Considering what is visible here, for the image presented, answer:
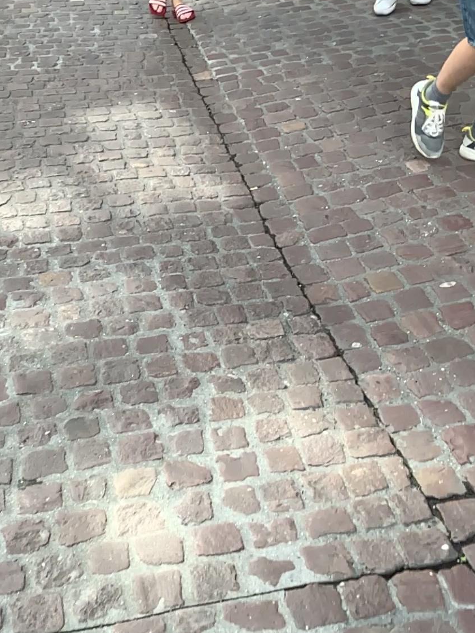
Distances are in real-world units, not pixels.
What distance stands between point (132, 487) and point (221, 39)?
3280 mm

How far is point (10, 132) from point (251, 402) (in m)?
1.98

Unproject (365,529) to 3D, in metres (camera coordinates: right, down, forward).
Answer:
(0.27, 0.44, 1.88)

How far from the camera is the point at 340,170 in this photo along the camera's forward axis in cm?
328

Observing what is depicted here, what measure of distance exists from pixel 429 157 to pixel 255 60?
142cm

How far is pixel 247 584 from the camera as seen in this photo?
1.76m

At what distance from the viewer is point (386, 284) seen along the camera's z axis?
266 cm

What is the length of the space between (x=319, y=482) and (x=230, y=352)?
528 mm

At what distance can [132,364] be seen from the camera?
2.35 metres

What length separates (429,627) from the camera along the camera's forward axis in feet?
5.52

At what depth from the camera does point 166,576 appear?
1775 mm

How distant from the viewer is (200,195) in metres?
3.18

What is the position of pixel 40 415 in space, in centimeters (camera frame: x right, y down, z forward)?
(-48, 24, 217)

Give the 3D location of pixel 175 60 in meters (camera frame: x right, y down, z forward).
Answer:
(-0.31, -1.26, 4.44)

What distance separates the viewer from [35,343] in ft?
7.95

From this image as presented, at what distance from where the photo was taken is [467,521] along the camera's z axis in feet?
6.24

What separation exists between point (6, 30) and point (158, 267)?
2780 mm
